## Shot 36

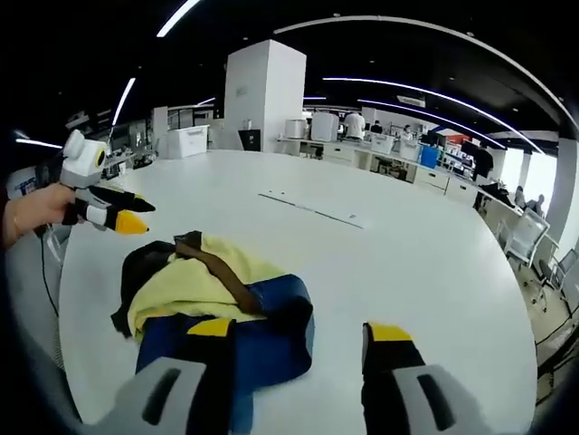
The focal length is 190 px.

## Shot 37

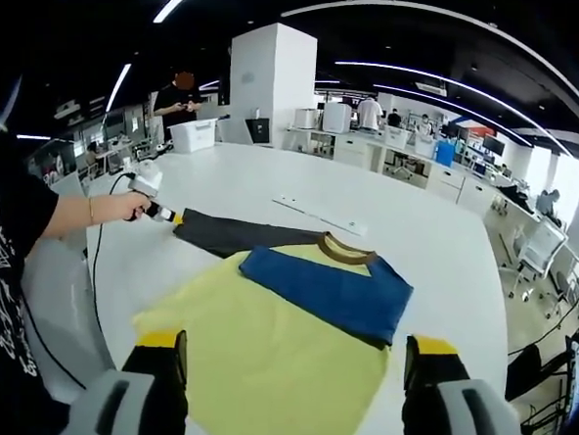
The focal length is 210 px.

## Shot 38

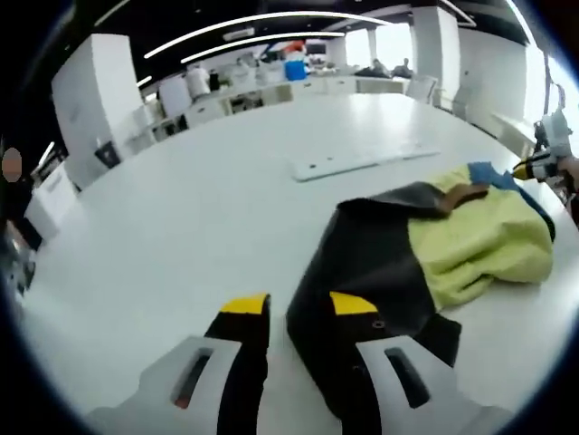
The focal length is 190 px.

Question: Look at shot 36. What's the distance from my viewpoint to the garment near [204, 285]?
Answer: 17.0 centimeters

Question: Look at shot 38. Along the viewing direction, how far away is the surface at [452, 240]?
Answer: 14.2 centimeters

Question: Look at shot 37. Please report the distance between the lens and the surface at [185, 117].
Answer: 161.0 centimeters

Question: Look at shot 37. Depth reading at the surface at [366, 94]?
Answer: 557.1 centimeters

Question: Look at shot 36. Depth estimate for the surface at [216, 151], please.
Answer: 133.2 centimeters

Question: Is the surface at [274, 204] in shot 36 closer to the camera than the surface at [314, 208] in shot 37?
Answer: yes

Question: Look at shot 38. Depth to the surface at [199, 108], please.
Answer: 156.4 centimeters

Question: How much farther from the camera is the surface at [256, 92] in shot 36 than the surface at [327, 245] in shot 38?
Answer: 205.1 centimeters

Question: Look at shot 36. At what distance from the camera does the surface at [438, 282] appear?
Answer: 24.0 centimeters

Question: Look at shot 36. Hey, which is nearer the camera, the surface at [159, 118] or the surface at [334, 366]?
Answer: the surface at [334, 366]

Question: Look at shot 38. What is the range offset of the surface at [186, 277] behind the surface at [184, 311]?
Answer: 2.8 centimeters

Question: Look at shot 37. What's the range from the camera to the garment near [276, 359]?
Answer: 22.6 centimeters

